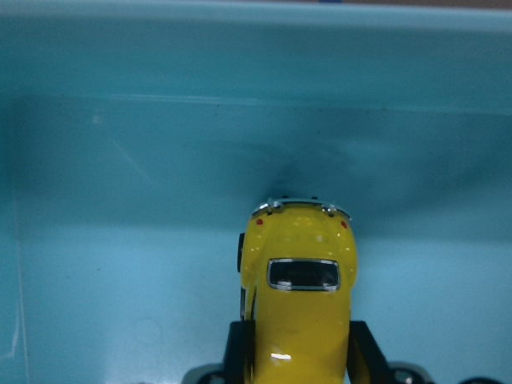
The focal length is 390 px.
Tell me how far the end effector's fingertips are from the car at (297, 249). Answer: 44 millimeters, roughly.
